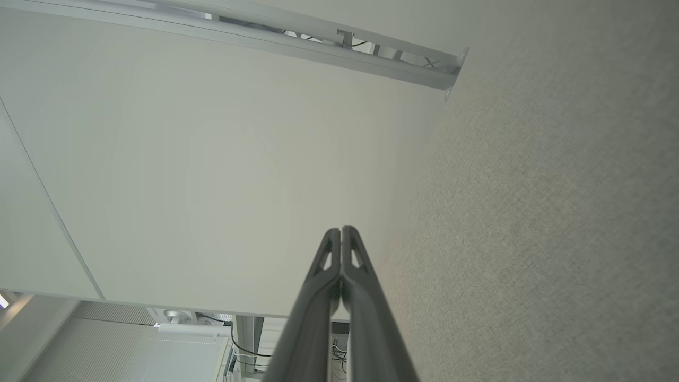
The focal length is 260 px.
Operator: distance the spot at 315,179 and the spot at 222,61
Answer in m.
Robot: Around 0.314 m.
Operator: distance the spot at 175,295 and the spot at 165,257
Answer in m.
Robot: Around 0.207 m.
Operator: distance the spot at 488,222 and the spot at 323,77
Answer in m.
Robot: Around 0.429 m.
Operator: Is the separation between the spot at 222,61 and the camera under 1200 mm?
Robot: Yes
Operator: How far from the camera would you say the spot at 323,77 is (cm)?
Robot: Approximately 51.7 cm.
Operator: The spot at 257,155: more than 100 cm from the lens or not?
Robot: No
